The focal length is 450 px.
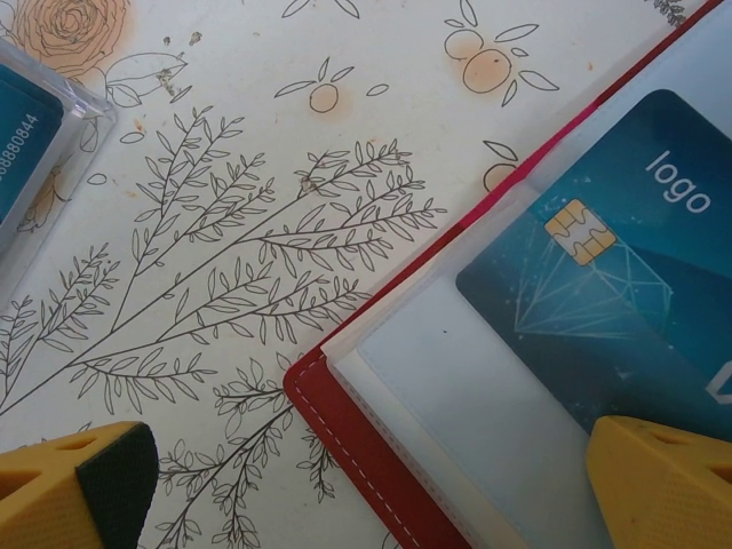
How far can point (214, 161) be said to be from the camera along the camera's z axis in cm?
12.4

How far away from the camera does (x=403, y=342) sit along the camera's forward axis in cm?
9.9

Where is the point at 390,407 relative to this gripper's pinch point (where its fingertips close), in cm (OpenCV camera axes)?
(0.4, -0.6, 0.4)

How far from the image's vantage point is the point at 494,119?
11.3cm

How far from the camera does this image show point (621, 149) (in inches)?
3.61

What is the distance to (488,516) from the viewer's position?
0.092 meters

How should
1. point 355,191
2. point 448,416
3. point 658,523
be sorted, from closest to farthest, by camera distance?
point 658,523
point 448,416
point 355,191

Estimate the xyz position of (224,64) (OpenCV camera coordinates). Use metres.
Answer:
(-0.039, -0.060, 0.128)

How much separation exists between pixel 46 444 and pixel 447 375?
7.7cm

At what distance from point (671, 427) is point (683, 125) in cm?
5.9

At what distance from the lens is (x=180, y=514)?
111mm

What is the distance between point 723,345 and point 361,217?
79 mm

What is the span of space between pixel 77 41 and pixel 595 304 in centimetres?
16.3

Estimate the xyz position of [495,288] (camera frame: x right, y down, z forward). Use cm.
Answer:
(2.9, 0.3, 9.6)

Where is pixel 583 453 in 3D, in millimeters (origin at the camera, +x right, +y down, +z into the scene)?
(45, 36, 90)

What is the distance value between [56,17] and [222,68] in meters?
0.062

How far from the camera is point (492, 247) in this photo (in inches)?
3.82

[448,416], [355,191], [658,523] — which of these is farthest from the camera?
[355,191]

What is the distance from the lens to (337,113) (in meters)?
0.120

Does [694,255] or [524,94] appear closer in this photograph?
[694,255]

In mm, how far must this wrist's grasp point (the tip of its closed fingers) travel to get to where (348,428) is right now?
13

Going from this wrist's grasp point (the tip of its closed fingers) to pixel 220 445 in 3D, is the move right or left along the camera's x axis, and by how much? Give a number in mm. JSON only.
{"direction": "left", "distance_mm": 37}

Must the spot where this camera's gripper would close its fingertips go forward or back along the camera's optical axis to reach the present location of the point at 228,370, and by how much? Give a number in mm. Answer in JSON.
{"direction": "forward", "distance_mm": 21}

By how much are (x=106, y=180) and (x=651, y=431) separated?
146mm

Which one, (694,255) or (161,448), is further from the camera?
(161,448)

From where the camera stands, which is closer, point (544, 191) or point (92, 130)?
point (544, 191)

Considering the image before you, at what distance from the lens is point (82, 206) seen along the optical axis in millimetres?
129
